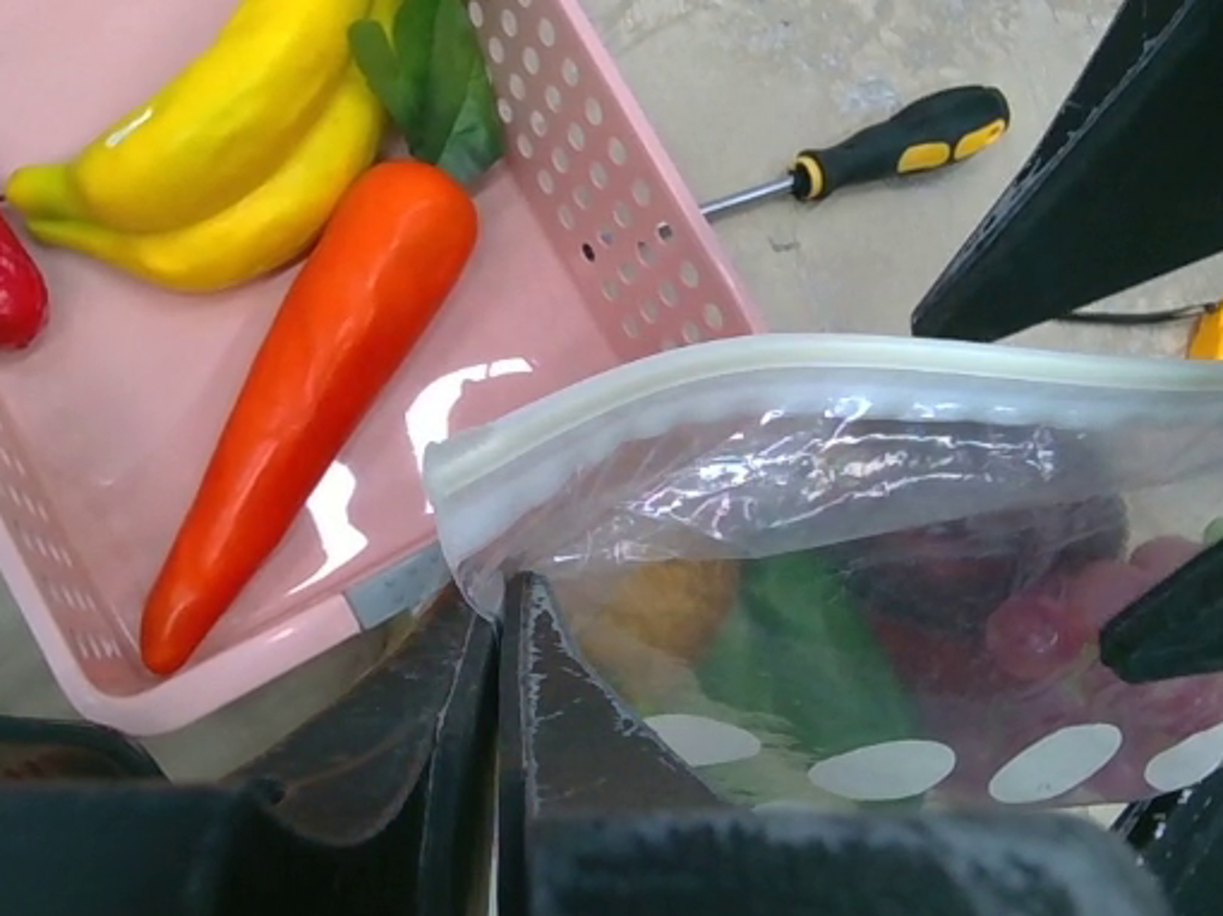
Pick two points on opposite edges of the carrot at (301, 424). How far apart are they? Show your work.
True size: about 3.4 cm
Opposite edges: (243, 389), (340, 447)
Size in the image = sqrt((340 - 243)^2 + (447 - 389)^2) = 113 px
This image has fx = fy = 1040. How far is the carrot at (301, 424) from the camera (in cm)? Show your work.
Distance = focal length * true size / size in the image = 1040 * 3.4 / 113 = 31.3 cm
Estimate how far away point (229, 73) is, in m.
0.296
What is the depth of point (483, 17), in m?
0.354
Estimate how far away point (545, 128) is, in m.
0.355
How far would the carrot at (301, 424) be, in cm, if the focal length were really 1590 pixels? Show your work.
Distance = focal length * true size / size in the image = 1590 * 3.4 / 113 = 47.8 cm
